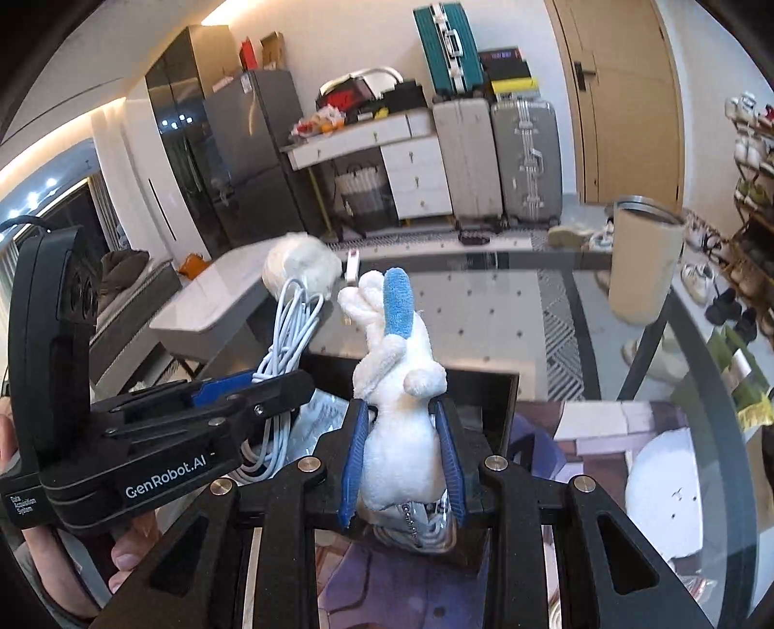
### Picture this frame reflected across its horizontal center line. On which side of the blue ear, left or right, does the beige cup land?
right

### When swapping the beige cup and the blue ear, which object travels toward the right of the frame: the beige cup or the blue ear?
the blue ear

